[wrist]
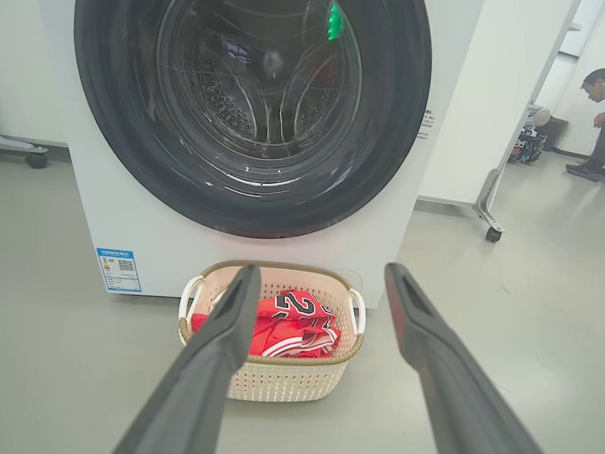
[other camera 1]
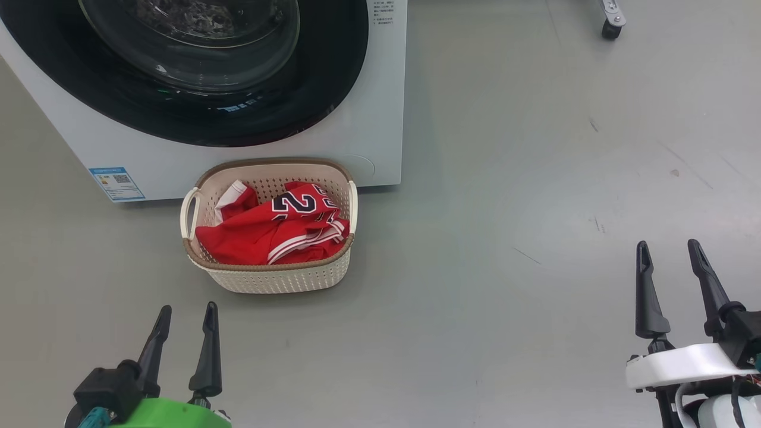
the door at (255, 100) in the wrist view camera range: 55.8 cm.
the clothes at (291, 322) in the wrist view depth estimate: 57.8 cm.
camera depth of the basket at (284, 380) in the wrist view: 50.1 cm.
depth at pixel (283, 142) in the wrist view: 58.3 cm.
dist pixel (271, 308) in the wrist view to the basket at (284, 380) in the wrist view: 12.7 cm.
